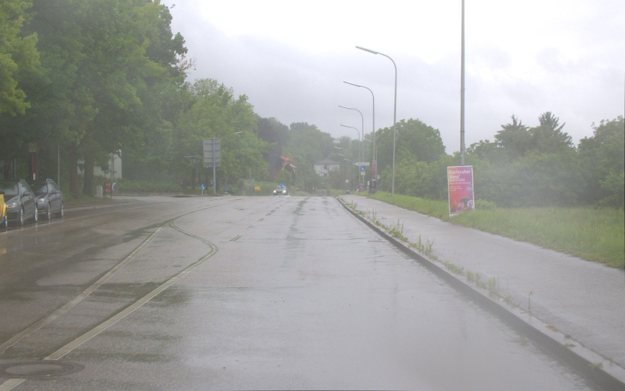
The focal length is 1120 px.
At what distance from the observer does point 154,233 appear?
1119 inches

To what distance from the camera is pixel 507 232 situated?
25.5 metres

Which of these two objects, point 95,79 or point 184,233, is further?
point 95,79

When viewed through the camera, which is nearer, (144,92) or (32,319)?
(32,319)

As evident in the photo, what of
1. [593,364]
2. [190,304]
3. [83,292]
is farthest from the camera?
[83,292]

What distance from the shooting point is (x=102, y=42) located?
48514 millimetres

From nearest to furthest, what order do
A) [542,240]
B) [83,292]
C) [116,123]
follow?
[83,292], [542,240], [116,123]

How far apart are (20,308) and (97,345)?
3.23m

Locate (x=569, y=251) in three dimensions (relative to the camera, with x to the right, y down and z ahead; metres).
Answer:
(4.49, 1.03, 19.36)

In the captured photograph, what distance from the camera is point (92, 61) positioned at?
47.6 metres

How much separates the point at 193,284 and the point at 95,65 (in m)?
34.5

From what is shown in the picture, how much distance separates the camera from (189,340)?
413 inches

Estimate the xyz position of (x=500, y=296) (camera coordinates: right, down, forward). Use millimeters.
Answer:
(2284, 1250, 13373)

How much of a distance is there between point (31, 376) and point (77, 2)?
38429mm

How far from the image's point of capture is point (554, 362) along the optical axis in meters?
9.53

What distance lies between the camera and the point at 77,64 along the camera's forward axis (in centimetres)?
4609

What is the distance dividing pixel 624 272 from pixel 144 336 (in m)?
7.48

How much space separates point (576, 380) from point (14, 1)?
33.5m

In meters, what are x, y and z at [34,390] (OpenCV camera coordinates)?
(-1.96, 1.40, 7.91)

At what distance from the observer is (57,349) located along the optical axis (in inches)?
396

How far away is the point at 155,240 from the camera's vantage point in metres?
25.4

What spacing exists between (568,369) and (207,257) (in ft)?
38.6

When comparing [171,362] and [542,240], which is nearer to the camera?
[171,362]
